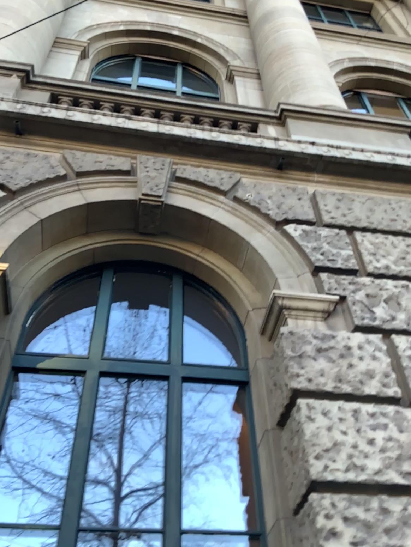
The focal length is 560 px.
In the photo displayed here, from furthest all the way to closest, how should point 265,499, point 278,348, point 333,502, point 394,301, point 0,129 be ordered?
point 0,129, point 394,301, point 278,348, point 265,499, point 333,502

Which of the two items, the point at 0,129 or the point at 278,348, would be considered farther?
the point at 0,129

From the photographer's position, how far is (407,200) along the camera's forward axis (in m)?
4.56

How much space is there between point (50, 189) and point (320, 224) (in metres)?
1.99

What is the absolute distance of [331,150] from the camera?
4.67m

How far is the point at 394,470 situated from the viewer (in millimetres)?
2756

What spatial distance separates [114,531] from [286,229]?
7.40 feet

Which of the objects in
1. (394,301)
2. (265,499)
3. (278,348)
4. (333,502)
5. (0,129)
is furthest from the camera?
(0,129)

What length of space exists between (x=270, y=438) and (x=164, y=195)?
194 centimetres

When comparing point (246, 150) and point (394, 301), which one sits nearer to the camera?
point (394, 301)

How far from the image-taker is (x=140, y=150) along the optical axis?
4502 mm

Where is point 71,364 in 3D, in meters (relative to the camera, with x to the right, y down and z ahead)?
(-0.87, 0.59, 3.68)

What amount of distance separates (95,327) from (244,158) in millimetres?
1908

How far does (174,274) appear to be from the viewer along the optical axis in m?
4.49

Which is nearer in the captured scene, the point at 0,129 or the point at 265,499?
the point at 265,499

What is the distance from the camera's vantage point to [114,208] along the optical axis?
4.23m

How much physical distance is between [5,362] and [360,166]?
3.25m

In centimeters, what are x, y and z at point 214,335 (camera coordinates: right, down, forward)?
(8, 53, 479)

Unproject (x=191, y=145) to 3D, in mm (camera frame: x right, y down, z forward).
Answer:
(-121, -1074, 4631)

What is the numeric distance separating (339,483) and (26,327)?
2.47m

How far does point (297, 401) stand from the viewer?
3.03 meters

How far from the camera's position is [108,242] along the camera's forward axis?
13.8ft

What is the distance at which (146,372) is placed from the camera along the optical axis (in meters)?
3.70
